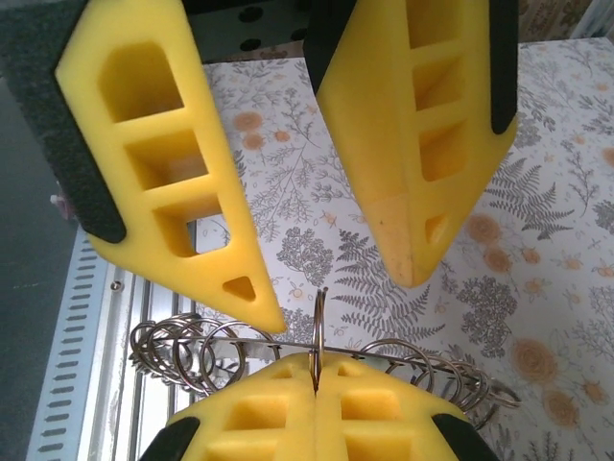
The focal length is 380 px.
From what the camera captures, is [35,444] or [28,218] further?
[28,218]

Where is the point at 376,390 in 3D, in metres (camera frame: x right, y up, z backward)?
(0.013, -0.030, -0.071)

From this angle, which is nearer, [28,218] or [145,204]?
[145,204]

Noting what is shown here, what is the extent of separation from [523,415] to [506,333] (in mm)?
72

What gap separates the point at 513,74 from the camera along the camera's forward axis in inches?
2.75

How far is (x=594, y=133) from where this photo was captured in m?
0.517

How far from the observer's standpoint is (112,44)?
53 millimetres

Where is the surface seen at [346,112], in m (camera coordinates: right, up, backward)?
(0.009, 0.029, -0.092)

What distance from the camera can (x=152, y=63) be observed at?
0.059m

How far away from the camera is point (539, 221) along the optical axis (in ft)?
1.422

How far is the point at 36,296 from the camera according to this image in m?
0.370

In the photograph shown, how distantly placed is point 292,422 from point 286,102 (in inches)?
20.70

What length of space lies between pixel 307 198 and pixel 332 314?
5.73 inches

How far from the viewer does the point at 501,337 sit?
35.7 centimetres

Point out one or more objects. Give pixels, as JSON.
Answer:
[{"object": "keyring", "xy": [201, 344]}]

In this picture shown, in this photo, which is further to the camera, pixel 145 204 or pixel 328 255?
pixel 328 255

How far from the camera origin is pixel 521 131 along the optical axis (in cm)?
51.7

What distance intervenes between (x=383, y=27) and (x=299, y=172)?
1.333ft
